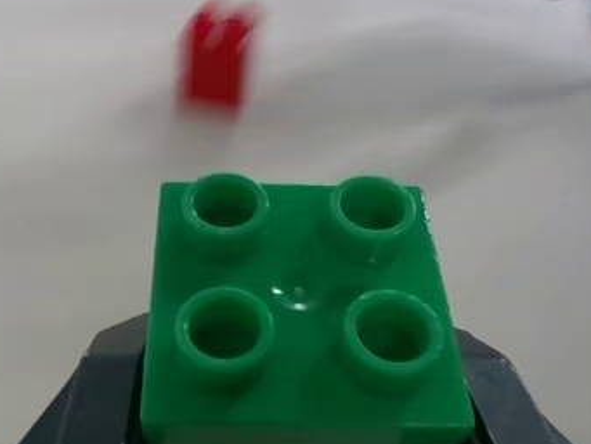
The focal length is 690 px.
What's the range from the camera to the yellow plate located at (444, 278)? no yellow plate visible
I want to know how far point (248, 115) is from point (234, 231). about 25.4 centimetres
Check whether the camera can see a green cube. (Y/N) Y
